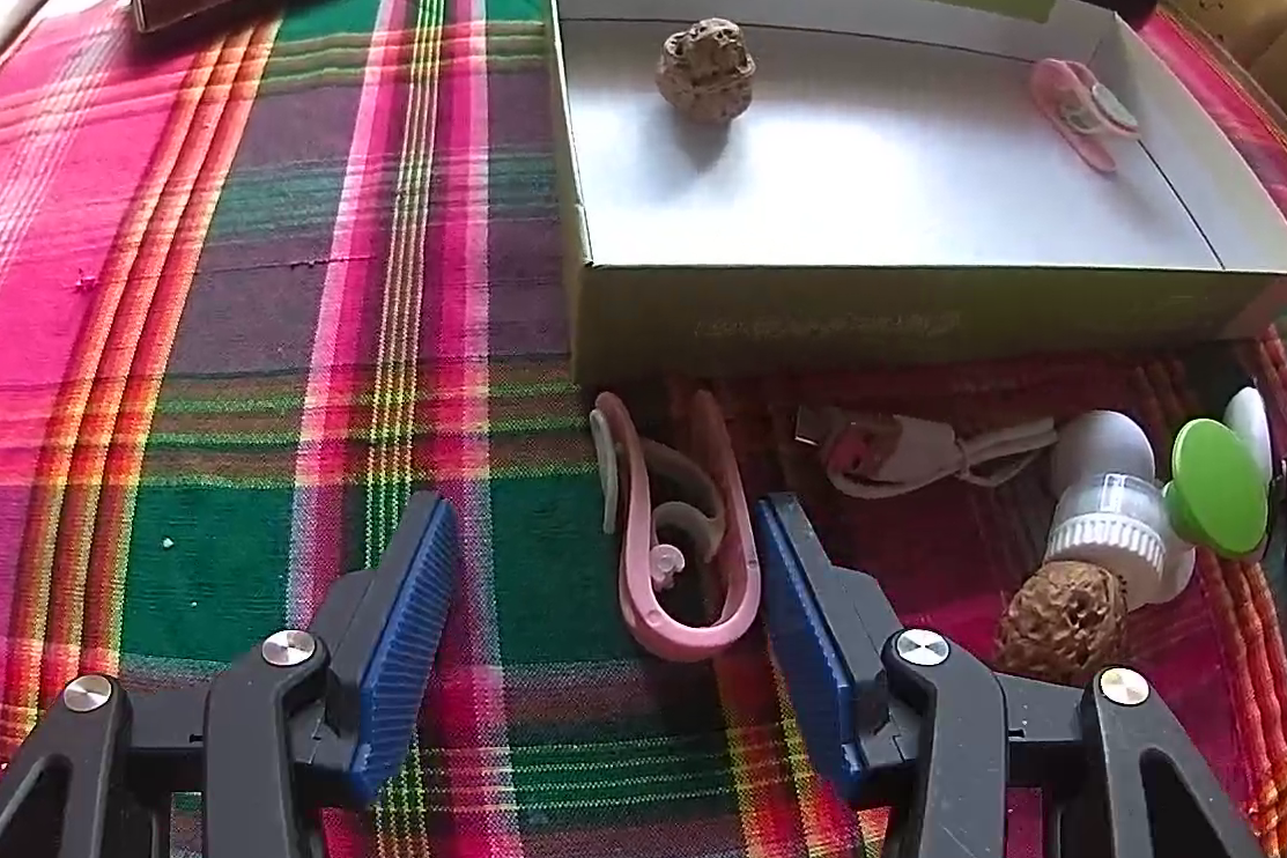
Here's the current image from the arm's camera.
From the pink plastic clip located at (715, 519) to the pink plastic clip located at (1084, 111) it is 8.3 inches.
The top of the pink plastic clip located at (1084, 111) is 1.0 inches above the work surface.
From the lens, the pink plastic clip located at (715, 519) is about 4.8 inches away.
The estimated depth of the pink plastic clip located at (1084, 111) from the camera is 8.2 inches.
